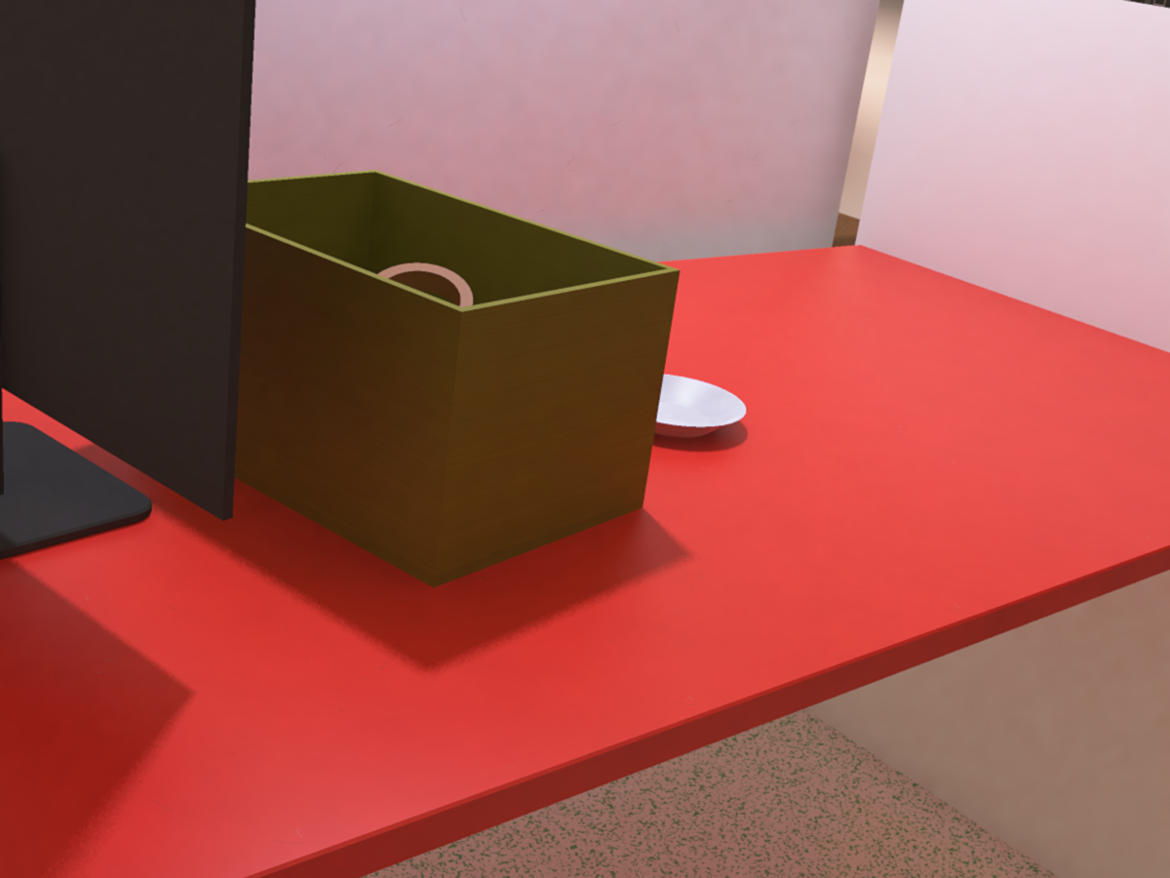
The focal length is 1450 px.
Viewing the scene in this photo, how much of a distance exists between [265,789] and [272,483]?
16.04 inches

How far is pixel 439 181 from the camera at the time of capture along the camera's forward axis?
6.343 ft

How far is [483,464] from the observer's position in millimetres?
1098

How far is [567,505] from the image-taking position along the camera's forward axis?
3.945 ft

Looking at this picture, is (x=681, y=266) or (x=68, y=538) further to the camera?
(x=681, y=266)

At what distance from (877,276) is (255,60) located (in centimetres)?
101.3

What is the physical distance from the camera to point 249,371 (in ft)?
3.93

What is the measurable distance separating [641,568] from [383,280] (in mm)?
315

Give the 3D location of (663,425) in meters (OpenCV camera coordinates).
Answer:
(0.078, -0.013, 1.441)

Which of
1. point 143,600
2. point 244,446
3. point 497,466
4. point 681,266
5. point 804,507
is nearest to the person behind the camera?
point 143,600

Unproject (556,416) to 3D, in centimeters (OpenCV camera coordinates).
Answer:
(-2.3, -1.8, 114.8)

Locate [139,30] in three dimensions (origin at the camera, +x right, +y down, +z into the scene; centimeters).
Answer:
(-27.6, -25.3, 89.6)

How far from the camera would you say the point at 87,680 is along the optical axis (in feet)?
3.03

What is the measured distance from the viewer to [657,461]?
1.40m

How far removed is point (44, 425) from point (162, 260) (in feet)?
1.41

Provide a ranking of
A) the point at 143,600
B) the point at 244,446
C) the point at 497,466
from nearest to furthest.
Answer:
the point at 143,600
the point at 497,466
the point at 244,446

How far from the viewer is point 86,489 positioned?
3.803 feet

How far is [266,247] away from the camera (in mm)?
1149

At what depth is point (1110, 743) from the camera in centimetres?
219.7

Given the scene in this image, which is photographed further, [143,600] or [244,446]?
[244,446]

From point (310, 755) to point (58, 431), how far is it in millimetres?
540

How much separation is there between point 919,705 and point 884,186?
879 millimetres

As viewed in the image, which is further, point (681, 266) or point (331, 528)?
point (681, 266)
